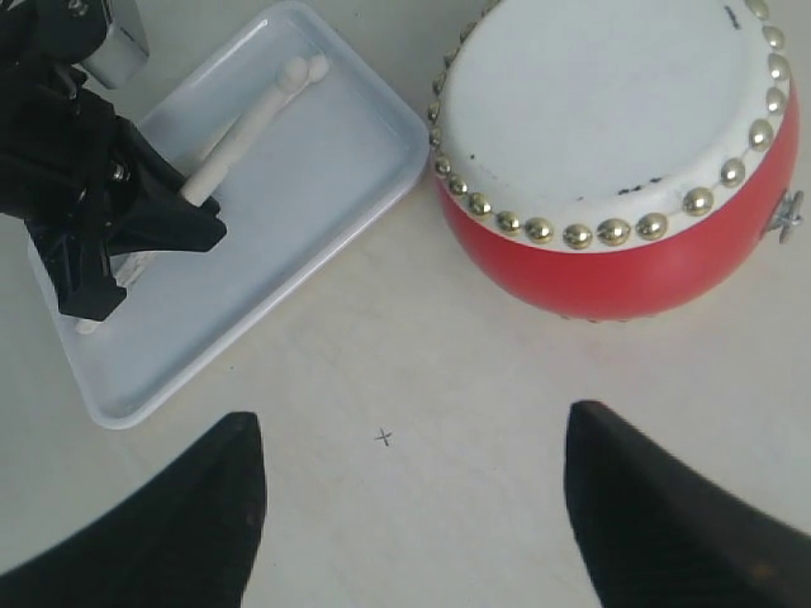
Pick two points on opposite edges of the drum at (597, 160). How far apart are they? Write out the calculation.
True size ≈ 12.5 cm
Opposite edges: (432, 160), (795, 160)
Apparent size = 795 - 432 = 363 px
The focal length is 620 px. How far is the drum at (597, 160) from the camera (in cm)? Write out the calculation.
Depth = focal length × true size / apparent size = 620 × 12.5 / 363 = 21.3 cm
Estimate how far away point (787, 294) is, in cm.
26.6
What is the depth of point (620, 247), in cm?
20.3
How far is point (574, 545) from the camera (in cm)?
26.3
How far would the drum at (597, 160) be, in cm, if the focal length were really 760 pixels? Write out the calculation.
Depth = focal length × true size / apparent size = 760 × 12.5 / 363 = 26.2 cm
